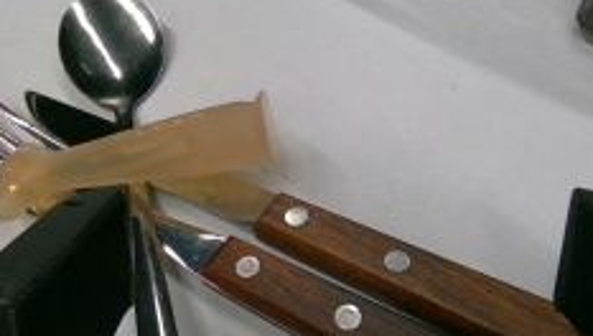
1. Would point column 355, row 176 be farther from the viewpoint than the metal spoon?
no
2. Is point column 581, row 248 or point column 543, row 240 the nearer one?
Point column 581, row 248 is closest.
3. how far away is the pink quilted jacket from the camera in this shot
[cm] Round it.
I'd need a view that shows the pink quilted jacket, and this one doesn't.
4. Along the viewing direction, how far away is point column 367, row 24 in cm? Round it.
Roughly 20 cm from the viewpoint.
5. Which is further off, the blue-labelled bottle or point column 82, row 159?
This photo doesn't show any blue-labelled bottle.
